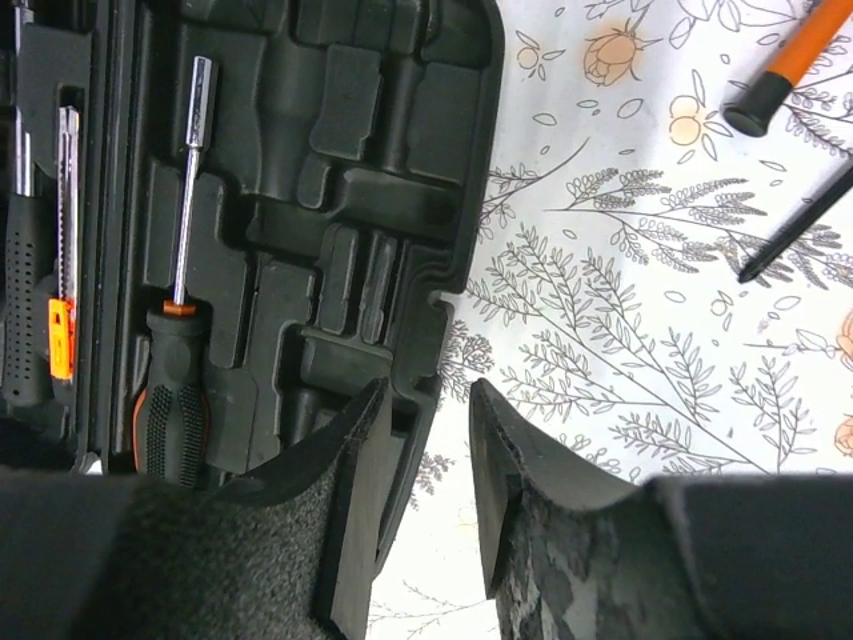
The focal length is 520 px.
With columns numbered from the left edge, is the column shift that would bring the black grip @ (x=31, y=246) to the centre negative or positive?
positive
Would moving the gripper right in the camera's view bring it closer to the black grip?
no
